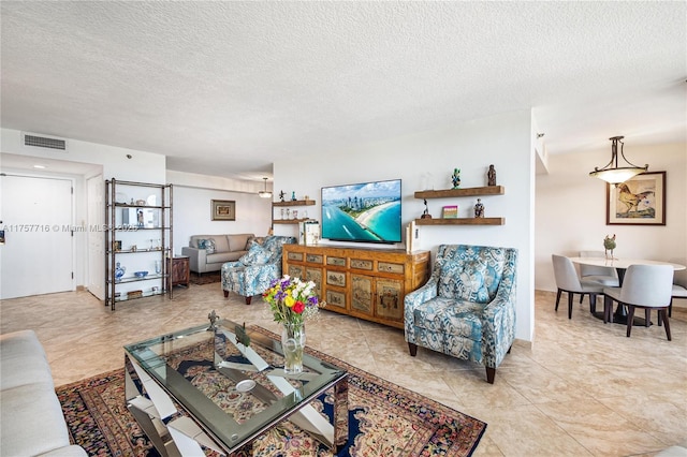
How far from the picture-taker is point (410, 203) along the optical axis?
375cm

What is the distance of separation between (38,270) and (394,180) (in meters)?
6.10

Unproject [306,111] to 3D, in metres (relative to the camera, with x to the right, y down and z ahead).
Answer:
(-0.39, -1.23, 3.03)

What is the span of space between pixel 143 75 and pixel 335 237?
296cm

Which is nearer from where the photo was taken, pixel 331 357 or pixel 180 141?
pixel 331 357

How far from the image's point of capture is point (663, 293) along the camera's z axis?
3062 mm

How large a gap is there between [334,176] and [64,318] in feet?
13.5

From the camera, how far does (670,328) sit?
337 cm

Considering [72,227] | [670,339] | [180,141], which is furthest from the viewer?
[72,227]

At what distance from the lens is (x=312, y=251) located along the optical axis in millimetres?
4102

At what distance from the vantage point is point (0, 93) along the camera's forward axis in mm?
2582

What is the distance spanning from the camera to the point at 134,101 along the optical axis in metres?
2.77

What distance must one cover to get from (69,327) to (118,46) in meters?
3.32

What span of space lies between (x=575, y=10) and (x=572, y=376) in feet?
8.57

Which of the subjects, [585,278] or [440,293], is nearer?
[440,293]

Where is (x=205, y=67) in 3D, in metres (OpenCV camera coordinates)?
(-1.03, -1.20, 2.15)

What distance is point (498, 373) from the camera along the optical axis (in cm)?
243

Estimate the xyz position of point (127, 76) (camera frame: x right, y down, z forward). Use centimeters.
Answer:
(-172, -121, 230)

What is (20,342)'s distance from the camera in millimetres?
1881

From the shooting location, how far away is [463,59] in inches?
80.8

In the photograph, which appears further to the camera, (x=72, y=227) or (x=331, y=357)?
(x=72, y=227)

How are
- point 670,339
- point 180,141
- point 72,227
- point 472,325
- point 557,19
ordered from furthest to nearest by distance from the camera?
1. point 72,227
2. point 180,141
3. point 670,339
4. point 472,325
5. point 557,19

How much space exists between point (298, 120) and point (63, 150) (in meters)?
3.42
